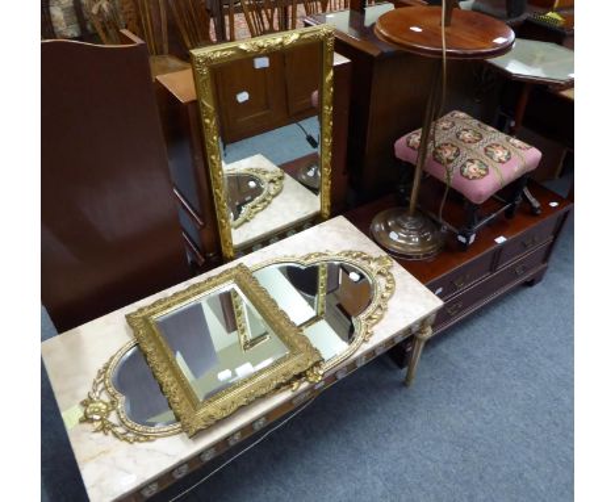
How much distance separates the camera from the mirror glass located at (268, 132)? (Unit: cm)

184 cm

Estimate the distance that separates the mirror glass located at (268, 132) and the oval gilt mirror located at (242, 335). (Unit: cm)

55 cm

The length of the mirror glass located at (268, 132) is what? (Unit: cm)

54 cm

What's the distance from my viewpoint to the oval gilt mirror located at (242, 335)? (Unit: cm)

167 cm

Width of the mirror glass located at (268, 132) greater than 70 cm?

No

